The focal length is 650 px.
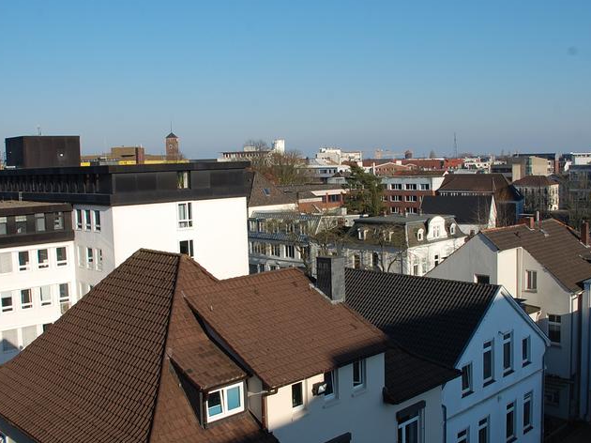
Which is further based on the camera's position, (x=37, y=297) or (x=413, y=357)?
(x=37, y=297)

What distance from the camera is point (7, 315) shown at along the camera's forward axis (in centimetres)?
3137

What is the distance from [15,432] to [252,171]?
53415 mm

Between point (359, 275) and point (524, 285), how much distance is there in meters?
9.22

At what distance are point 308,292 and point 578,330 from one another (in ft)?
55.4

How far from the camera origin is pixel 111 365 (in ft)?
42.7

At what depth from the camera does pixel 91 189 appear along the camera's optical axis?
3253 cm

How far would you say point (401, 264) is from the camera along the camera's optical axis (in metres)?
43.0

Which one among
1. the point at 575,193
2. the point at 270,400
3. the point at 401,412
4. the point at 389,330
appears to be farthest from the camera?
the point at 575,193

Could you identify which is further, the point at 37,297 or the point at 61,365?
the point at 37,297

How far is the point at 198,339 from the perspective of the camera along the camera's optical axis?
1262cm

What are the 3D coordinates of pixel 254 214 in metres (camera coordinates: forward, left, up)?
(53.26, 3.35, 0.58)

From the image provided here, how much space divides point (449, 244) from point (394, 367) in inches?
1268

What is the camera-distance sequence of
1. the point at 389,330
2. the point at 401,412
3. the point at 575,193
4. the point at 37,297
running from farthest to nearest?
1. the point at 575,193
2. the point at 37,297
3. the point at 389,330
4. the point at 401,412

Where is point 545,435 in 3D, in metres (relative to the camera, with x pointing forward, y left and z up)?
(25.68, -9.92, -8.51)

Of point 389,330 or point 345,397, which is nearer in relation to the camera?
point 345,397

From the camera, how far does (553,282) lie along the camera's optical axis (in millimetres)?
27075

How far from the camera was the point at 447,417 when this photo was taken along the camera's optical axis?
57.1 feet

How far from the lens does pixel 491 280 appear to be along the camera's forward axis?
27.5 m

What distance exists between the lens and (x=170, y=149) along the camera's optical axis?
54803 mm

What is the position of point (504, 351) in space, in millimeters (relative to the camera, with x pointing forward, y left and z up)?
(19834, -6403, -3986)

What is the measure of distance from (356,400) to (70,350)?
631 centimetres

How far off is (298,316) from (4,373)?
6.90 metres
